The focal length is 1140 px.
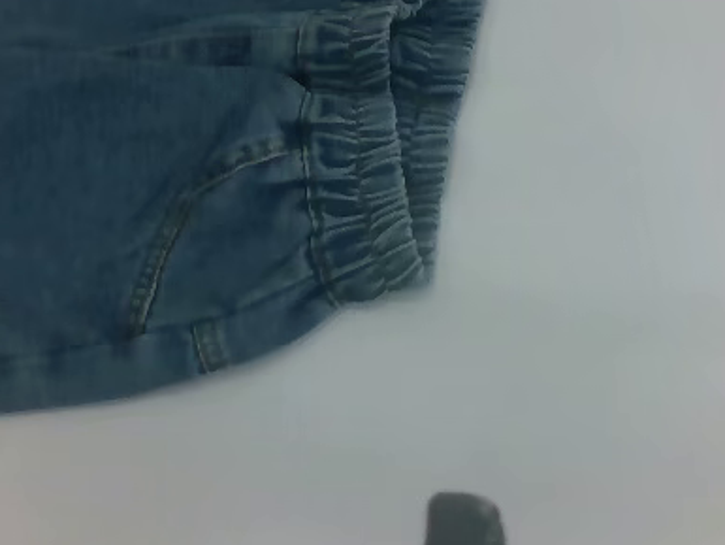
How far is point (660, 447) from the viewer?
0.433 meters

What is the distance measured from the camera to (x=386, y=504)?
1.413 ft

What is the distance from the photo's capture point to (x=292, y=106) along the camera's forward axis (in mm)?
524

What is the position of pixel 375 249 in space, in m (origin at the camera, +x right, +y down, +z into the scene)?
(0.006, -0.010, 0.484)

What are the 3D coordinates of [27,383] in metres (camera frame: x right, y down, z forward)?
(-0.137, 0.045, 0.470)

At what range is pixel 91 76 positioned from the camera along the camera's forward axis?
0.545 meters

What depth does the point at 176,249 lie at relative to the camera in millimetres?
494

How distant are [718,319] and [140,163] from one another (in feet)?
0.850

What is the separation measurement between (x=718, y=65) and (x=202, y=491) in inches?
11.77

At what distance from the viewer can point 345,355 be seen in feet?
1.525

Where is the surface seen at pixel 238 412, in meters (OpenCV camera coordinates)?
(-0.049, 0.056, 0.456)

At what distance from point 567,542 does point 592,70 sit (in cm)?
22.5

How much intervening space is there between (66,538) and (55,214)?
149 mm

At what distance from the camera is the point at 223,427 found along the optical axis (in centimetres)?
45.3

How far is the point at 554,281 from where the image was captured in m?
0.474

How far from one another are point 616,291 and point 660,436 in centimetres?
6.5

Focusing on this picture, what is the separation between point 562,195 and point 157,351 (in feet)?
0.607

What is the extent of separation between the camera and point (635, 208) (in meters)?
0.489
